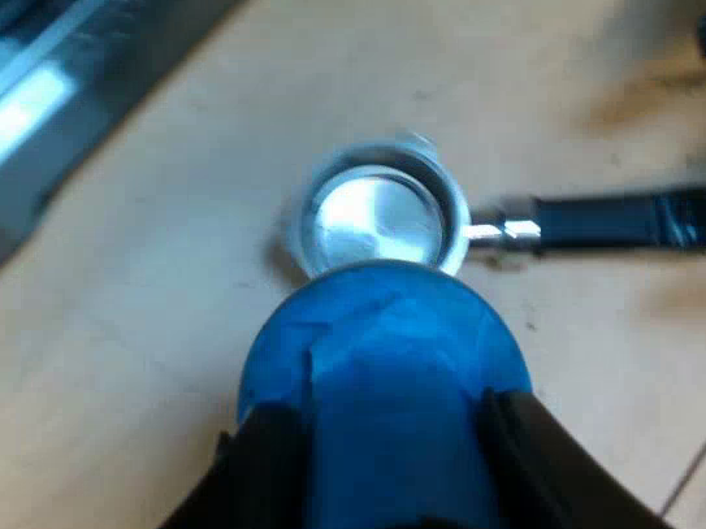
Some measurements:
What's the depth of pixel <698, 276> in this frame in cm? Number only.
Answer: 32
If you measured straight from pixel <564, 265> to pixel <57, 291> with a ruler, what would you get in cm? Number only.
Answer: 20
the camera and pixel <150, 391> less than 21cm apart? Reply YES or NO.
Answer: NO.
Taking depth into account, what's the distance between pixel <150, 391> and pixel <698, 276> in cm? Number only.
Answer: 22
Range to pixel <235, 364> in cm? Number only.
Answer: 29
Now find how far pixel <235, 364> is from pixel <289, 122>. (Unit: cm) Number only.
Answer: 10
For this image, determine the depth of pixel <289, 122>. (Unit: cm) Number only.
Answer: 32
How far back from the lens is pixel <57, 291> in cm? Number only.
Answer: 29
